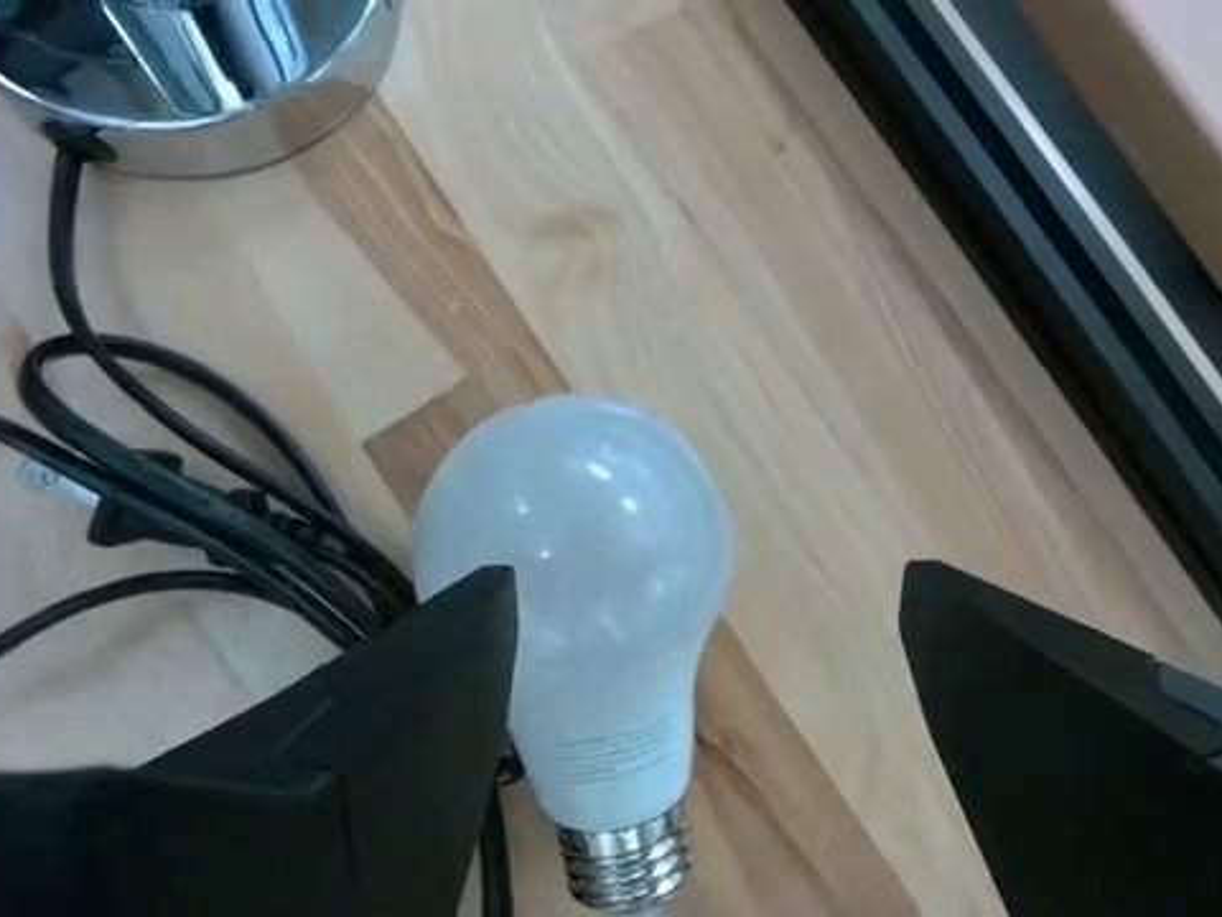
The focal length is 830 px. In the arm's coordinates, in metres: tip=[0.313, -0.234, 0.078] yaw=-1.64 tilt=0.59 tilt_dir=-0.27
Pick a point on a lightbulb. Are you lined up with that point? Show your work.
Lightbulb: at (571, 638)
Where the gripper would land: (691, 602)
Gap right in the image ≈ -0.020 m
Gap up in the image ≈ -0.006 m
Image right, in the arm's axes = (cos(yaw), sin(yaw)) = (cos(-1.64), sin(-1.64)) = (-0.069, -0.998)
Image up, in the arm's axes = (-sin(yaw), cos(yaw)) = (0.998, -0.069)
Move = gap right × image right + gap up × image up = -0.020 × (-0.069, -0.998) + (-0.006) × (0.998, -0.069) = (-0.005, 0.020) m
New position = tip + move = (0.313, -0.234) + (-0.005, 0.020) = (0.308, -0.214) m
Distance to move = √((-0.005)² + 0.020²) = 0.021 m
Lined up (within 0.02 m)? 0.021 ≥ 0.02, so no
